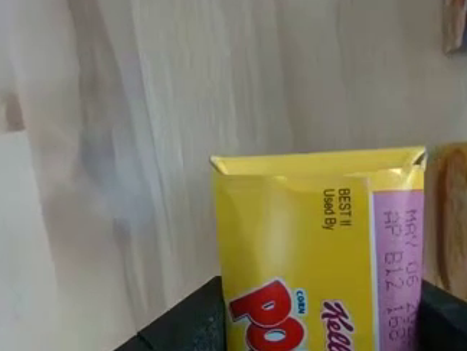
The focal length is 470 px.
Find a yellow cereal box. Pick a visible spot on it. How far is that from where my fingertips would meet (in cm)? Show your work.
Where the fingertips would meet: pixel (330, 300), depth ≈ 10.9 cm
Yellow cereal box: pixel (322, 343), depth ≈ 8.7 cm
Forward = object depth - fingertip depth = 8.7 - 10.9 = -2.2 cm
Right of the fingertips ≈ -0.4 cm
Down from the fingertips ≈ 0.4 cm
Distance = √(forward² + right² + down²) = √((-2.2)² + (-0.4)² + 0.4²) = 2.3 cm
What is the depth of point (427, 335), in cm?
8.9
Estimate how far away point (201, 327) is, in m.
0.078
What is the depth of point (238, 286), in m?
0.088
